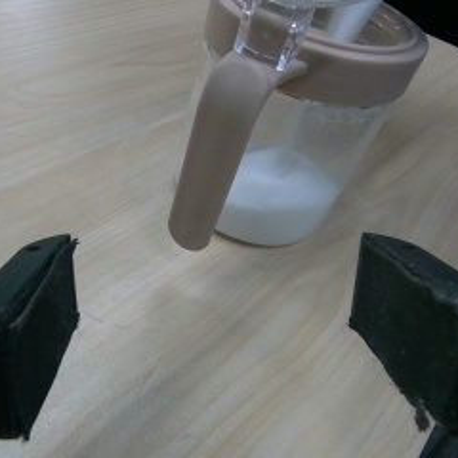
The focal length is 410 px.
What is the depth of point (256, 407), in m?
0.140
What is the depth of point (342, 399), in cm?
14.8
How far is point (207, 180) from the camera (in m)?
0.131
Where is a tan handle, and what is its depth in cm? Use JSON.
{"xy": [243, 81], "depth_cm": 11.4}
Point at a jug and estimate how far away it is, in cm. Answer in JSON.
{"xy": [306, 75], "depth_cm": 12.7}
